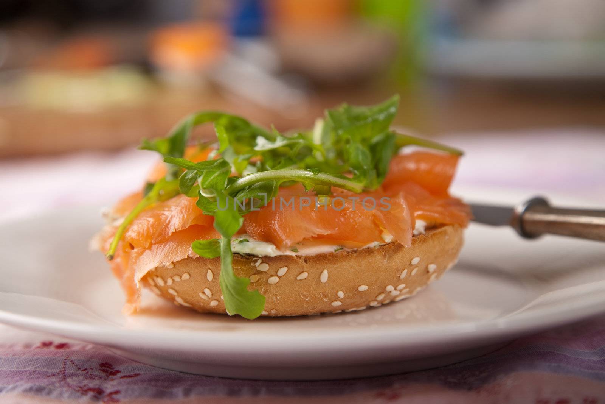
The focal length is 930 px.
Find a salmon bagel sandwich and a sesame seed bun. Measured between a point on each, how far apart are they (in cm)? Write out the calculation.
Salmon bagel sandwich: at (290, 217), depth ≈ 27.0 cm
Sesame seed bun: at (315, 276), depth ≈ 27.9 cm
Difference in the image plane ≈ 1.9 cm
Depth difference = 27.9 - 27.0 = 0.9 cm
Total distance = √(difference in the image plane² + depth difference²) = √(1.9² + 0.9²) = 2.1 cm
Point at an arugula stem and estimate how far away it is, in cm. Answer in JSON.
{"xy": [295, 177], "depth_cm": 26.9}
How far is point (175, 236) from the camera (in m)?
0.278
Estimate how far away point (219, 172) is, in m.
0.273
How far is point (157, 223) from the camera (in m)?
0.280
